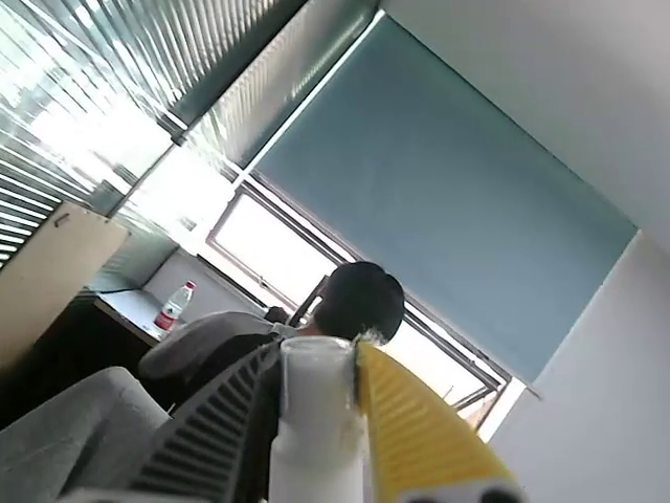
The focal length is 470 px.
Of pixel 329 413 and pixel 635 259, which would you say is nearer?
pixel 329 413

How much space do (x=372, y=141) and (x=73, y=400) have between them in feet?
4.368

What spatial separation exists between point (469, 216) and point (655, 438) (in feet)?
4.502

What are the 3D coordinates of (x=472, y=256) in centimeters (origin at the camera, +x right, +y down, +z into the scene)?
(52.1, 2.1, 171.0)

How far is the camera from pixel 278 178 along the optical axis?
1.600 metres

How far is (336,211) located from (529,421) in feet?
3.967

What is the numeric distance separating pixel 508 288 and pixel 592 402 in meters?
0.714

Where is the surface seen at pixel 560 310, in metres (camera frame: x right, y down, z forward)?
(0.879, 0.227, 1.800)

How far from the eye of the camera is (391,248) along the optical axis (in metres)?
1.671

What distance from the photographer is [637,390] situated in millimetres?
2022

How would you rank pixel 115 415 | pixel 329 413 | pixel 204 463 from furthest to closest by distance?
pixel 115 415 > pixel 329 413 > pixel 204 463

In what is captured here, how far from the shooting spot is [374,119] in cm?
161.5

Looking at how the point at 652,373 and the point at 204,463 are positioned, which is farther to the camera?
the point at 652,373

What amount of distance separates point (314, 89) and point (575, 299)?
123.7cm

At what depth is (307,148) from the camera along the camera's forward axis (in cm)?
159.7

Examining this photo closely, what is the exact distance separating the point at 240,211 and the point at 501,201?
98.8 centimetres

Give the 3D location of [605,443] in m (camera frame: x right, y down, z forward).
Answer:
(1.187, 0.826, 2.027)

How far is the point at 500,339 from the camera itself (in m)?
1.774

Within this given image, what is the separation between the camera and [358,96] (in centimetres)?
159.7

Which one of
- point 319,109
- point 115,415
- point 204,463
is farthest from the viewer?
point 319,109

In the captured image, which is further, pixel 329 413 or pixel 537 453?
pixel 537 453

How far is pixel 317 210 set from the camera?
5.347ft

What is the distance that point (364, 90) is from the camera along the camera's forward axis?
62.92 inches
